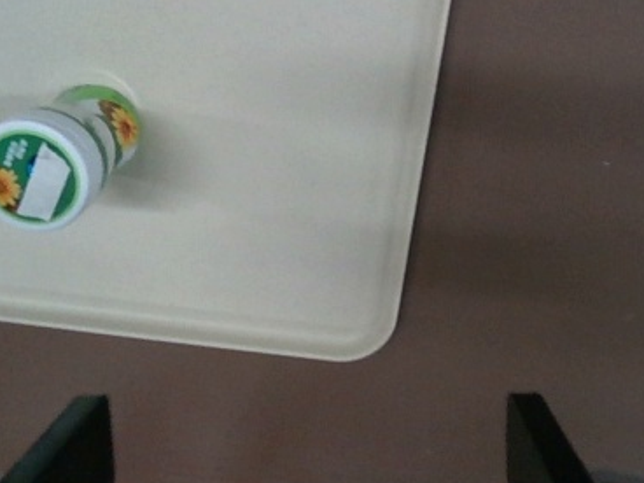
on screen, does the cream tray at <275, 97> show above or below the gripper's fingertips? above
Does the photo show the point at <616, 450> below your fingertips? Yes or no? yes
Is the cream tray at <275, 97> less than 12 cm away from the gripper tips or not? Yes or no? no
